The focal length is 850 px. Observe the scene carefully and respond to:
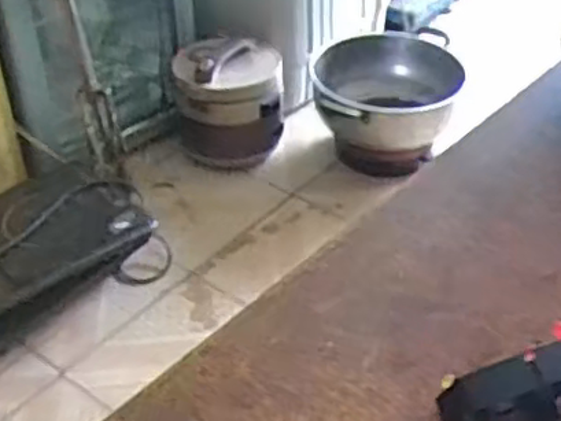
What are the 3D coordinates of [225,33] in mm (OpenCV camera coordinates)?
(-110, -355, 1696)

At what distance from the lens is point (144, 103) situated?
5.750 ft

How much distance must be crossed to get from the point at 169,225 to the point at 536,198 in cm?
116.9

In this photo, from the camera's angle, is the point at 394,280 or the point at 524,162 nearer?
the point at 394,280

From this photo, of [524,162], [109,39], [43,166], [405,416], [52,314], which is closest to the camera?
[405,416]

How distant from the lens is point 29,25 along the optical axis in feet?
4.639

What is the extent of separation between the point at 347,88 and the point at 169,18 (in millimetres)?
380

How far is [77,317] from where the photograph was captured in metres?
1.343

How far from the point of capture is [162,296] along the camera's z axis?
56.70 inches

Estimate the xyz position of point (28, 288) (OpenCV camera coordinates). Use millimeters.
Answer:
(-387, 120, 1321)

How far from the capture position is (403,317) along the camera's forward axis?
1.233 feet

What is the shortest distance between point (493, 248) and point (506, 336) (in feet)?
0.186

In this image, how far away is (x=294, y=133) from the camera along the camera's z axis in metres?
1.883

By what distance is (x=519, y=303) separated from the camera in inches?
15.21

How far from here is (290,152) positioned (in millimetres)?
1712

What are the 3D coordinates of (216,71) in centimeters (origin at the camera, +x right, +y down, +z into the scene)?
(-12.3, -26.5, 162.1)

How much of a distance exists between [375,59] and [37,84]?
665 mm

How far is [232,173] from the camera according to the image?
5.412 ft

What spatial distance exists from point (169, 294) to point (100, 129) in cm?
35.2

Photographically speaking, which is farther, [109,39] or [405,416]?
[109,39]

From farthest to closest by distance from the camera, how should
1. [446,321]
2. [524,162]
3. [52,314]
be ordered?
[52,314] > [524,162] > [446,321]

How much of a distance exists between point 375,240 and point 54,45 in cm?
117.7

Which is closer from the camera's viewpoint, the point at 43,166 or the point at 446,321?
the point at 446,321
